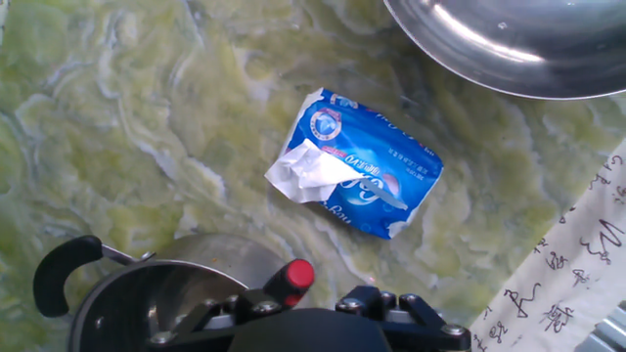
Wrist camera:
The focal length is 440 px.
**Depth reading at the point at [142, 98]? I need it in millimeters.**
474 mm.

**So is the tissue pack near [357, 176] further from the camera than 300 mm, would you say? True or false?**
True.

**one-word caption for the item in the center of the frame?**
Tissues

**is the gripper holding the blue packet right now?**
No, the packet is lying on the surface, clear of the gripper.

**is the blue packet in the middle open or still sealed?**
It's open, with a white tissue sticking out.

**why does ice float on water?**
Ice is less dense than liquid water because water expands as it freezes.

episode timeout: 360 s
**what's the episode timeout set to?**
360 seconds

